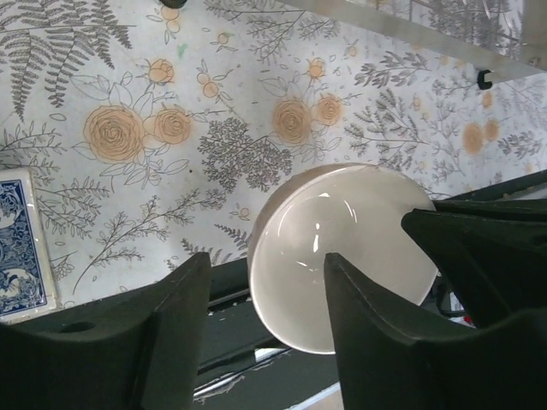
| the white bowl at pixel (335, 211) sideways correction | right: 4 cm |
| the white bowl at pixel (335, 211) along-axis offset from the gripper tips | 7 cm |
